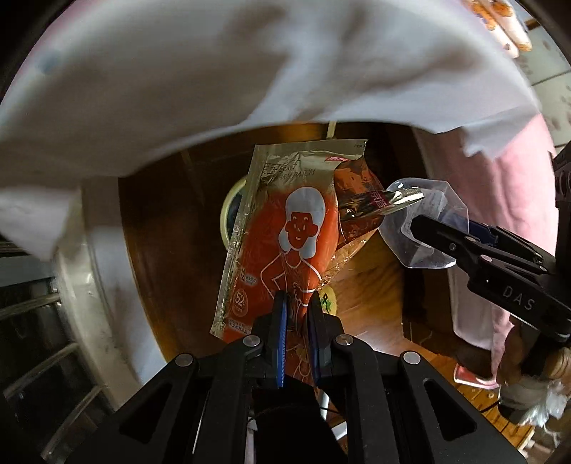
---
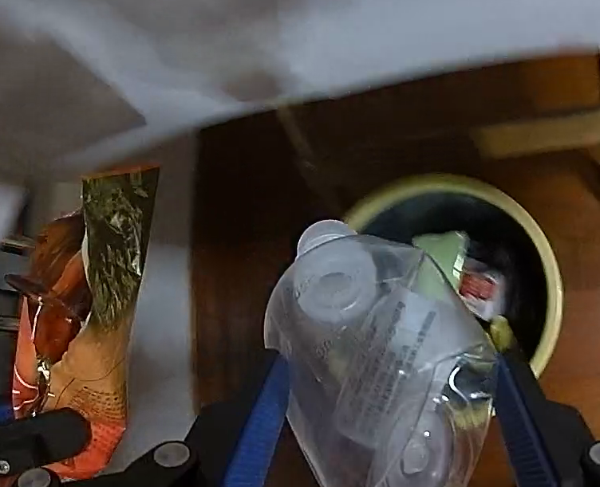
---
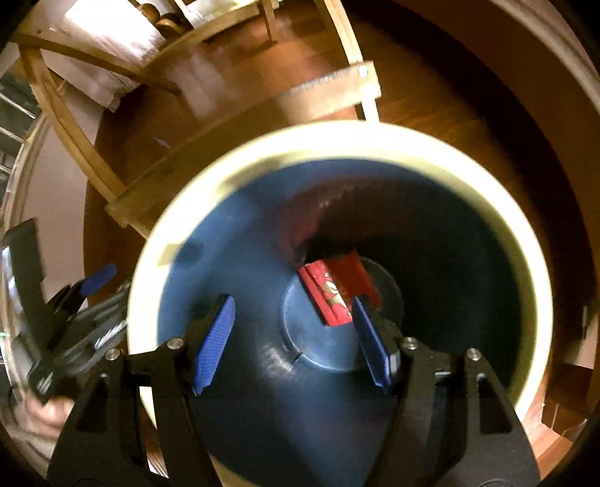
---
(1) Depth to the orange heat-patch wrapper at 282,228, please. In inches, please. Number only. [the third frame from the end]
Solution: 4.7
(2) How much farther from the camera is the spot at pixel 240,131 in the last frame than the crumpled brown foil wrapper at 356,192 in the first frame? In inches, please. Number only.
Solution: 5.2
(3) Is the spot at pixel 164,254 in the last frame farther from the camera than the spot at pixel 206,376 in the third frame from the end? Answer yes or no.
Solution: yes
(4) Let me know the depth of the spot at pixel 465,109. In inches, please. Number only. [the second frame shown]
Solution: 31.3
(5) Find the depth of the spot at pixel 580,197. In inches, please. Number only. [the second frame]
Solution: 26.1
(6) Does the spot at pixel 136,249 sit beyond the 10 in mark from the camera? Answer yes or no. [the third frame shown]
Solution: yes
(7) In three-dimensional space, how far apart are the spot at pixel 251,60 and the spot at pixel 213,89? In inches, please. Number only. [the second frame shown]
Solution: 1.3
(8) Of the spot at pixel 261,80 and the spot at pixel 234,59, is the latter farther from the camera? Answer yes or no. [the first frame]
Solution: no
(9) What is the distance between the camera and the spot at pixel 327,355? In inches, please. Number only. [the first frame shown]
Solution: 2.8
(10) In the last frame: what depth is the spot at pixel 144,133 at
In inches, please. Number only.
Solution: 23.3
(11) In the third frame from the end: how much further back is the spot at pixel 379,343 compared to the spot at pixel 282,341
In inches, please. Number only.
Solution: 27.7
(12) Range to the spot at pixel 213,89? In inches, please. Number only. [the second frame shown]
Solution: 9.6
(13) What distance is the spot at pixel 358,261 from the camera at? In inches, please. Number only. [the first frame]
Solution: 29.8
